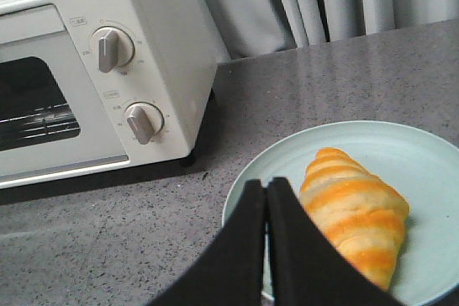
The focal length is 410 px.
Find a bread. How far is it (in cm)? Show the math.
Position in the image: (358, 212)
Endpoints: (305, 177), (399, 247)
Size in the image = sqrt((399 - 305)**2 + (247 - 177)**2) = 117 px
True size ~ 8.6 cm
Depth = focal length * true size / size in the image = 410 * 8.6 / 117 = 30.1 cm
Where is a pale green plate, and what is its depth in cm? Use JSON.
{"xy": [450, 223], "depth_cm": 30.0}
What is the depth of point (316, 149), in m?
0.40
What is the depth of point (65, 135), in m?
0.41
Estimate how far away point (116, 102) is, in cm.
38.3
